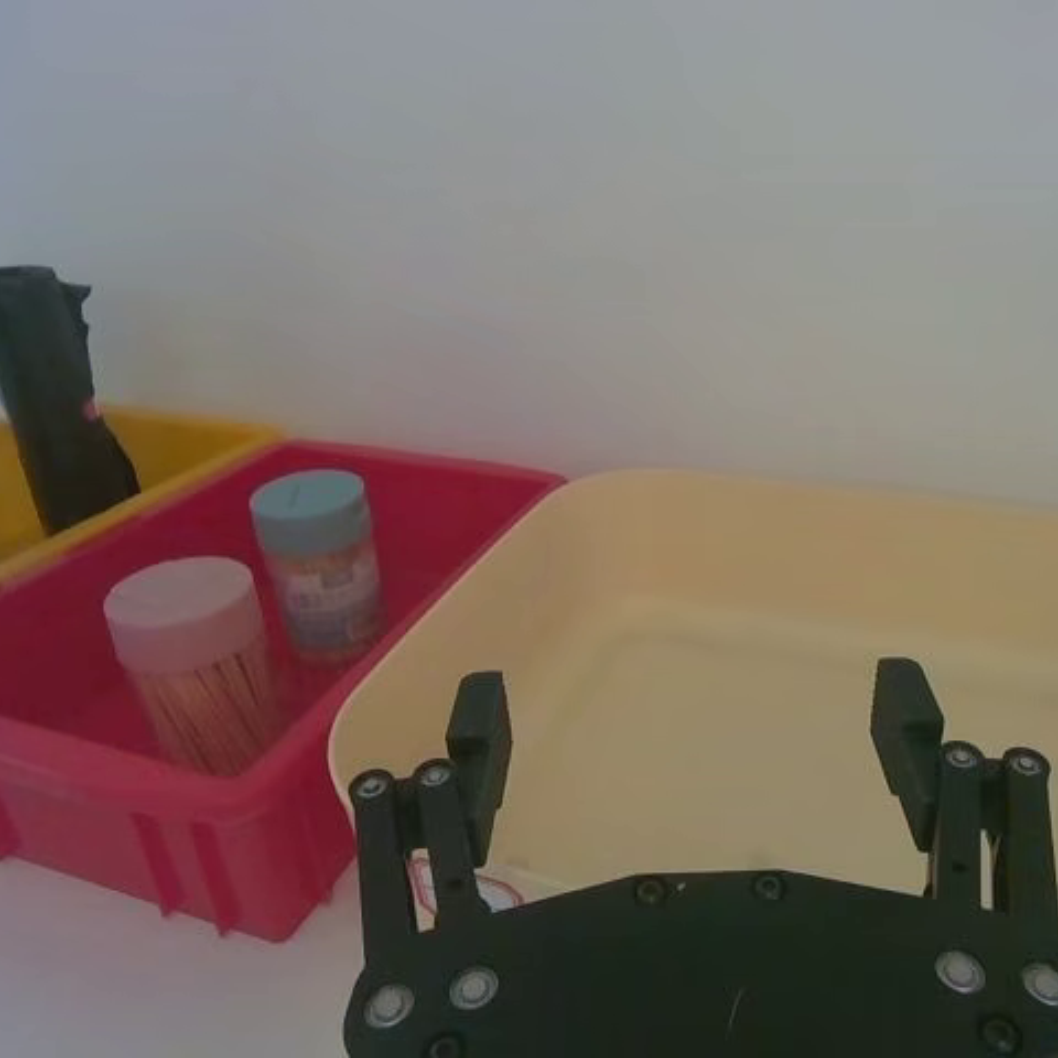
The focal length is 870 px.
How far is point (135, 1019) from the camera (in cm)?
25.2
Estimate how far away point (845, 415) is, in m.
0.425
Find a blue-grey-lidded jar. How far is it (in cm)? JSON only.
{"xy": [311, 519], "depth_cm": 36.7}
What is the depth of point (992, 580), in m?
0.393
